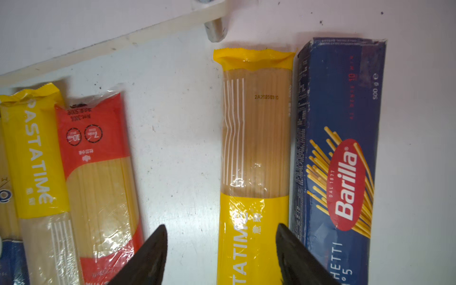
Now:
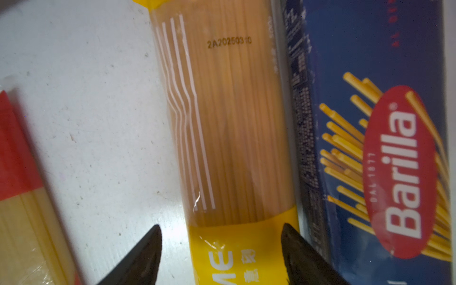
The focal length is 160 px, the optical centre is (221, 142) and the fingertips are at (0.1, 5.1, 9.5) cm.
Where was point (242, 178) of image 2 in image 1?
[260, 173]
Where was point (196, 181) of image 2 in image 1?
[235, 170]
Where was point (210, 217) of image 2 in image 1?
[237, 191]
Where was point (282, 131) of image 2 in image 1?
[287, 150]
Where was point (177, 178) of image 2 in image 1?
[217, 167]
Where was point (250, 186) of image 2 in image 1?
[264, 179]
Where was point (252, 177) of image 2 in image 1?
[266, 174]
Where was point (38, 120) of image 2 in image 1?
[134, 113]
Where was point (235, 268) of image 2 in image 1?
[247, 223]
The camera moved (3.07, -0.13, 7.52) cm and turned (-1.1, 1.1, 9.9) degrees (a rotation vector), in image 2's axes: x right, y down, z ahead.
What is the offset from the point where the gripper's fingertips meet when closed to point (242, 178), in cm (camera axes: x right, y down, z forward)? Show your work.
Match in image 1: (260, 173)
Lens distortion: small
Without the rotation = (260, 173) rotated by (1.1, -1.1, -9.9) degrees = (261, 163)
Shift in x = 261 - 242 = 19 px
Pixels from centre = 261 - 221 = 40 px
Depth = (focal length · move right - pixels from centre · move ahead) / shift = (160 · 3.07 - 40 · 7.52) / 19 = (491.2 - 300.8) / 19 = 190.4 / 19 = 10.0 cm
Right of the camera ≈ 1.3 cm
Down from the camera ≈ 2.1 cm
Offset = (right, down, depth) - fingertips = (1.3, 2.1, 10.0) - (0.1, 5.1, 9.5) = (1.2, -3.0, 0.5) cm
Between the fingers? no
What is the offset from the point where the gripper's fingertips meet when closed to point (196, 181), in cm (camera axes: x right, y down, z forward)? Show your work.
Match in image 1: (235, 170)
Lens distortion: small
Without the rotation = (235, 170) rotated by (1.1, -1.1, -9.9) degrees = (236, 164)
Shift in x = 236 - 196 = 40 px
Pixels from centre = 236 - 221 = 15 px
Depth = (focal length · move right - pixels from centre · move ahead) / shift = (160 · 3.07 - 15 · 7.52) / 40 = (491.2 - 112.8) / 40 = 378.4 / 40 = 9.5 cm
Right of the camera = (x - centre x) · depth / focal length = (196 - 221) · 9.5 / 160 = -1.5 cm
Down from the camera = (y - centre y) · depth / focal length = (181 - 142) · 9.5 / 160 = 2.3 cm
Offset = (right, down, depth) - fingertips = (-1.5, 2.3, 9.5) - (0.1, 5.1, 9.5) = (-1.6, -2.8, 0.0) cm
Between the fingers? no
